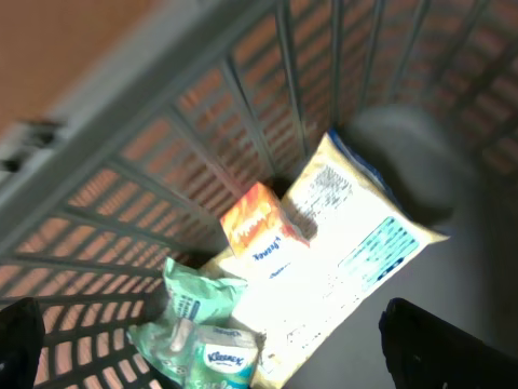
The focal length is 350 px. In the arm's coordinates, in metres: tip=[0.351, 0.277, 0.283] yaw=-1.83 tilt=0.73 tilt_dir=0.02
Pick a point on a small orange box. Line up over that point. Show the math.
Small orange box: at (255, 220)
Spot straight below the gripper: (267, 293)
Offset right in the image ≈ -0.006 m
Offset up in the image ≈ 0.059 m
Image right, in the arm's axes = (cos(yaw), sin(yaw)) = (cos(-1.83), sin(-1.83)) = (-0.256, -0.967)
Image up, in the arm's axes = (-sin(yaw), cos(yaw)) = (0.967, -0.256)
Move = offset right * image right + offset up * image up = -0.006 * (-0.256, -0.967) + 0.059 * (0.967, -0.256) = (0.059, -0.009) m
Target = tip + move = (0.351, 0.277) + (0.059, -0.009) = (0.410, 0.268) m
Length of the move = sqrt(0.059^2 + (-0.009)^2) = 0.060 m
Lined up to begin with (within 0.02 m)? 0.060 >= 0.02, so no
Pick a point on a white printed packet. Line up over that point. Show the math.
White printed packet: at (335, 259)
Spot straight below the gripper: (267, 293)
Offset right in the image ≈ 0.057 m
Offset up in the image ≈ 0.027 m
Image right, in the arm's axes = (cos(yaw), sin(yaw)) = (cos(-1.83), sin(-1.83)) = (-0.256, -0.967)
Image up, in the arm's axes = (-sin(yaw), cos(yaw)) = (0.967, -0.256)
Move = offset right * image right + offset up * image up = 0.057 * (-0.256, -0.967) + 0.027 * (0.967, -0.256) = (0.012, -0.062) m
Target = tip + move = (0.351, 0.277) + (0.012, -0.062) = (0.363, 0.215) m
Length of the move = sqrt(0.012^2 + (-0.062)^2) = 0.063 m
Lined up to begin with (within 0.02 m)? 0.063 >= 0.02, so no
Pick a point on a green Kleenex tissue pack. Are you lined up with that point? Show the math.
Green Kleenex tissue pack: at (201, 340)
Spot straight below the gripper: (267, 293)
Offset right in the image ≈ -0.057 m
Offset up in the image ≈ -0.040 m
Image right, in the arm's axes = (cos(yaw), sin(yaw)) = (cos(-1.83), sin(-1.83)) = (-0.256, -0.967)
Image up, in the arm's axes = (-sin(yaw), cos(yaw)) = (0.967, -0.256)
Move = offset right * image right + offset up * image up = -0.057 * (-0.256, -0.967) + (-0.040) * (0.967, -0.256) = (-0.024, 0.065) m
Target = tip + move = (0.351, 0.277) + (-0.024, 0.065) = (0.327, 0.342) m
Length of the move = sqrt((-0.024)^2 + 0.065^2) = 0.069 m
Lined up (within 0.02 m)? 0.069 >= 0.02, so no
